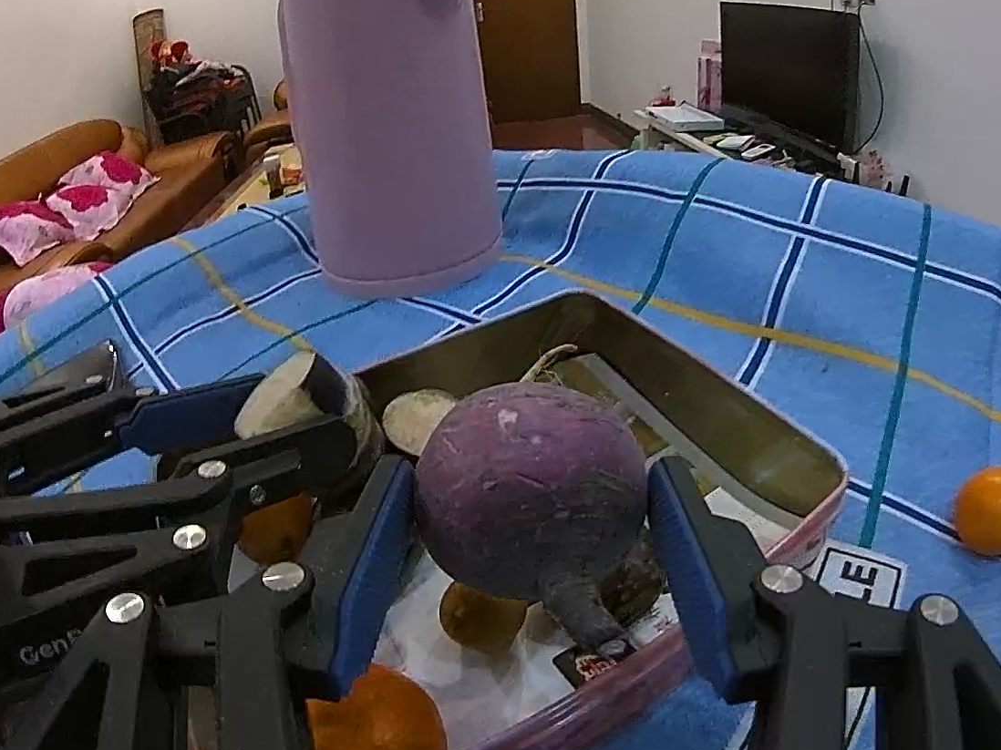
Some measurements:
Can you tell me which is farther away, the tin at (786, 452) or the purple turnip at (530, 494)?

the tin

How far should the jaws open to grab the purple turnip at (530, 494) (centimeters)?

4.6 centimeters

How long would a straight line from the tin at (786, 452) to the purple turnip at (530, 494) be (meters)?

0.115 meters

